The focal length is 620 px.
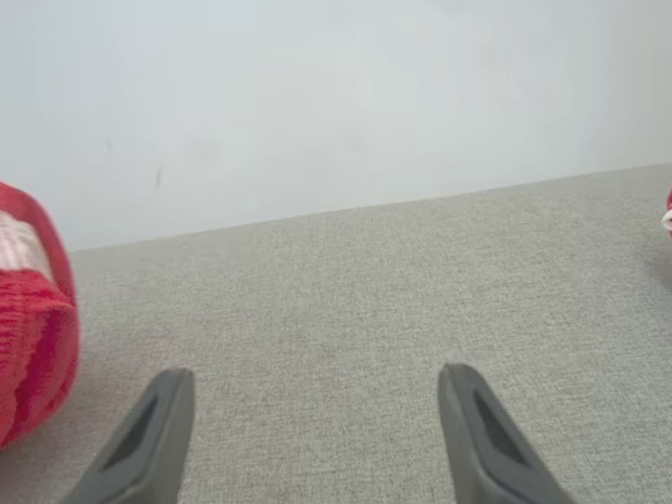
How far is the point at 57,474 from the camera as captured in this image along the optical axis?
0.218 meters

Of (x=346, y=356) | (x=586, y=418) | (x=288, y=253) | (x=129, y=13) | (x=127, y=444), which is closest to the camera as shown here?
(x=127, y=444)

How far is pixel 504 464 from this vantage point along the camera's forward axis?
84mm

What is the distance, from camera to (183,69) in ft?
1.842

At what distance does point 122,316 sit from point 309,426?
0.143 metres

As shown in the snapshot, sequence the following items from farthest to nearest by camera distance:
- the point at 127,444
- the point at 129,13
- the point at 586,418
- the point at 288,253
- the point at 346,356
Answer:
the point at 129,13, the point at 288,253, the point at 346,356, the point at 586,418, the point at 127,444

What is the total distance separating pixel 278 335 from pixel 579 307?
5.39 inches

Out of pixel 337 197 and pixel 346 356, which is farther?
pixel 337 197

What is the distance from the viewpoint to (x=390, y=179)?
0.600 metres

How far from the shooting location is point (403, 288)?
12.21 inches

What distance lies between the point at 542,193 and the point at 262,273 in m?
0.199

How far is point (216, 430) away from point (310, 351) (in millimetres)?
58

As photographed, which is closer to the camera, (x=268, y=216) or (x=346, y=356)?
(x=346, y=356)

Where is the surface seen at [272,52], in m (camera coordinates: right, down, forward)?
(-0.053, -0.165, 0.558)

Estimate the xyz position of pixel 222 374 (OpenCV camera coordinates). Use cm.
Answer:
(-4.9, 5.2, 26.1)

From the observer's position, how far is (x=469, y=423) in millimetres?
93

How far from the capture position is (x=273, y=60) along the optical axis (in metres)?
0.561

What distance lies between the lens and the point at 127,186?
0.596 m

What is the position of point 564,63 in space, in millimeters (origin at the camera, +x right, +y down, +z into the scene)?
(197, -159, 564)

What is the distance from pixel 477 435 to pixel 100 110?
0.552 meters

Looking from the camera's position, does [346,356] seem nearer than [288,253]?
Yes

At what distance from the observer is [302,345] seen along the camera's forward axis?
273 mm

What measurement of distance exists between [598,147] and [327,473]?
0.490 meters
